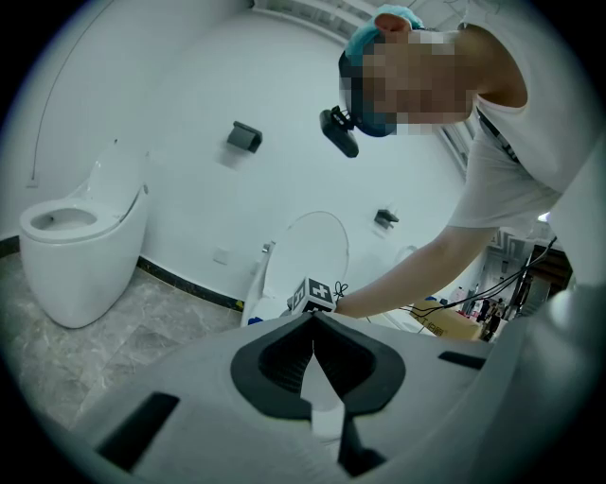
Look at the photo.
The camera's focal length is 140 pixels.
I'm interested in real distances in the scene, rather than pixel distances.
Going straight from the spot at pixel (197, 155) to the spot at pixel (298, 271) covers 89.8 cm.
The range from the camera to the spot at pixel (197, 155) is 65.5 cm.
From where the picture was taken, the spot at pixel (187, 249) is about 73.9 cm away.
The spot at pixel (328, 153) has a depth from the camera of 85.4 cm.
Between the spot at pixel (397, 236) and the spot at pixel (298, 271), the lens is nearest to the spot at pixel (298, 271).
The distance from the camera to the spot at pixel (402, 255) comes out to 97.5 cm.
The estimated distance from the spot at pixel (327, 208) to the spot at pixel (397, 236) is 71.4 cm.
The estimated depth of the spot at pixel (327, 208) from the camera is 92.3 cm.
